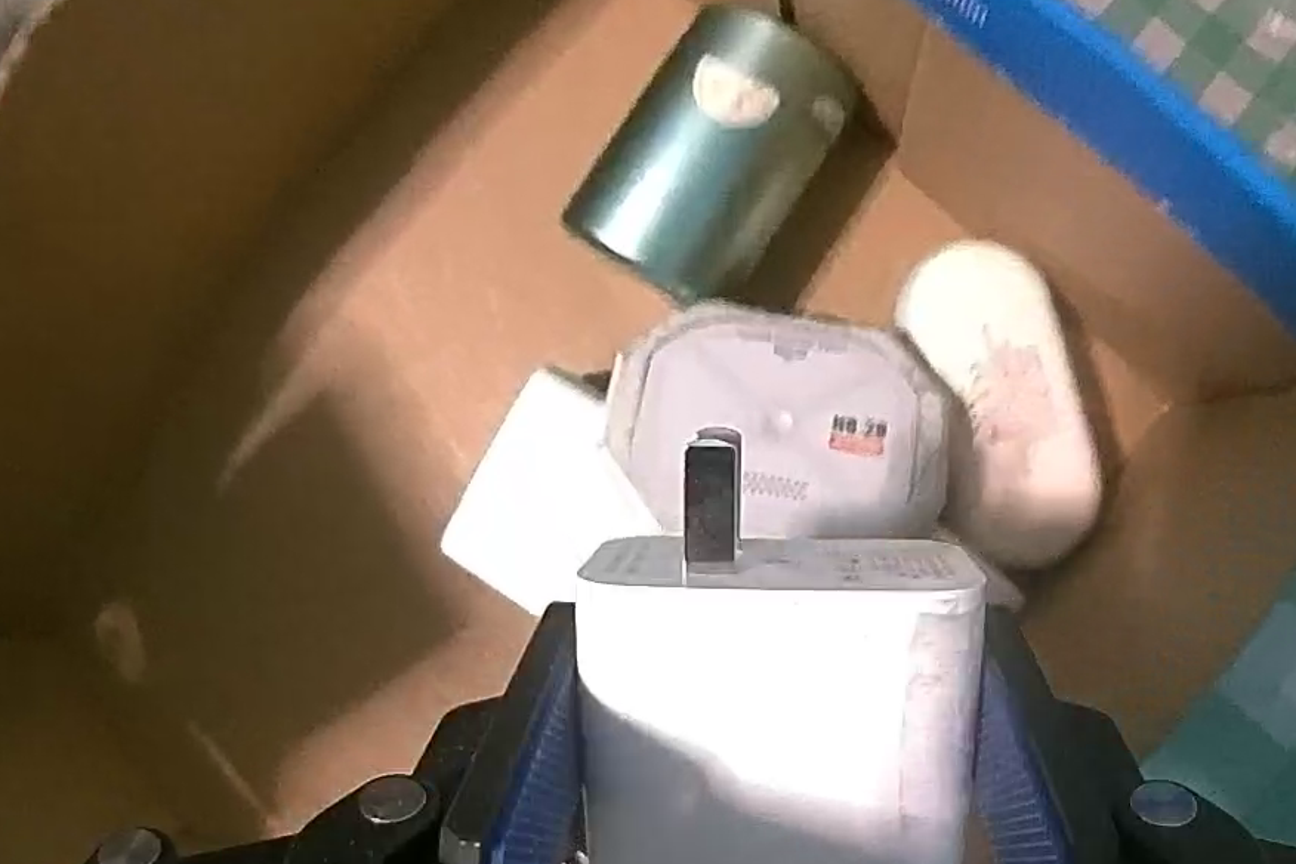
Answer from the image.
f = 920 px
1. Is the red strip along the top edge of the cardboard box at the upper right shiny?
The strip along that edge of the box is blue, not red.
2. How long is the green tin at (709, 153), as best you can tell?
0.060 m
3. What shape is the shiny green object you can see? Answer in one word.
Cylindrical
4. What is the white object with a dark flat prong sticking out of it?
It is a plug-in charger.
